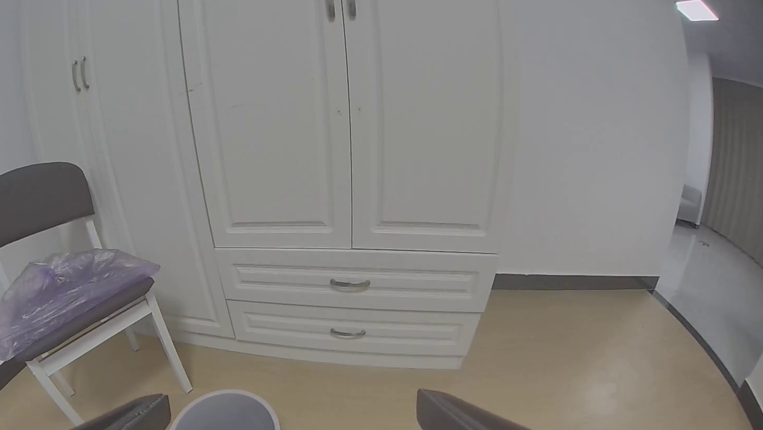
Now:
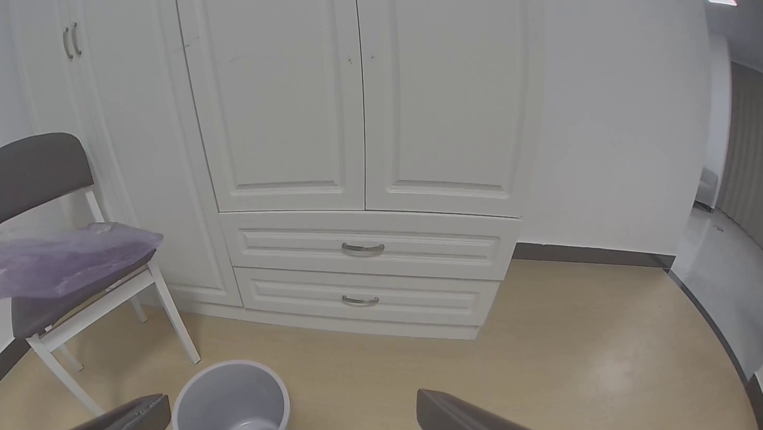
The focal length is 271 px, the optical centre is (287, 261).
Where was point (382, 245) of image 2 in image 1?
[368, 281]
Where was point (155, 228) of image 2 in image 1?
[152, 258]
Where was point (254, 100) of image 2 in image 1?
[250, 145]
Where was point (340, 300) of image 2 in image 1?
[329, 333]
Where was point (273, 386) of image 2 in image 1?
[264, 414]
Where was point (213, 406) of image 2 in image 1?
out of view
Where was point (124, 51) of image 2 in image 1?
[130, 90]
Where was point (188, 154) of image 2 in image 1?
[186, 191]
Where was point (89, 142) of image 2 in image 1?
[91, 173]
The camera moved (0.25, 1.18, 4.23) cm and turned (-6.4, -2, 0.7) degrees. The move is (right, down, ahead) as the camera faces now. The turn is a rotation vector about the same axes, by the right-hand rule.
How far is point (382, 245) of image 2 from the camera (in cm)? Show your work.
In image 1: (368, 281)
Lens distortion: small
Corrected for the turn = (368, 281) rotated by (6.4, 2, -0.7) degrees = (378, 250)
Disparity in y = 250 − 245 = 5 px, too small to triangulate
Depth by eye ≈ 66.3 cm
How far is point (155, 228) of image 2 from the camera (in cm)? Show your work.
In image 1: (152, 258)
Lens distortion: too large to triangulate
Depth by eye ≈ 85.7 cm
